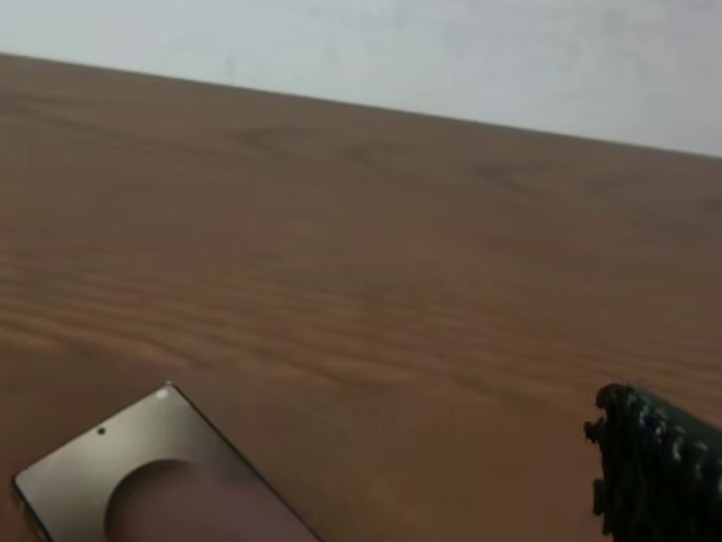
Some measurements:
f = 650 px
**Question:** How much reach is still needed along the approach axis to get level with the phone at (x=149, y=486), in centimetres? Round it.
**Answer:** Roughly 10cm

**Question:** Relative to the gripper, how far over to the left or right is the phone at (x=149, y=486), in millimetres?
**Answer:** Left 54mm

